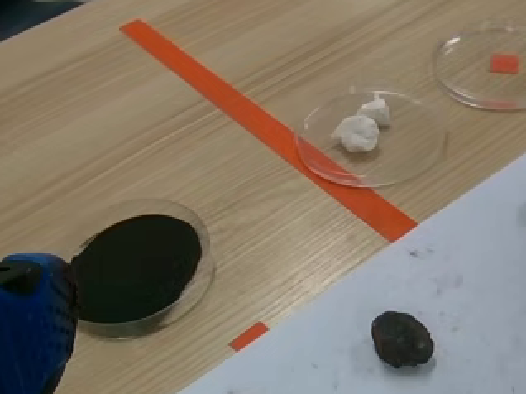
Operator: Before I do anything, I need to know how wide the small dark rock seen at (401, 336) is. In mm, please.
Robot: 27 mm
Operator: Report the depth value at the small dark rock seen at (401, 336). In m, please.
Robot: 0.294 m
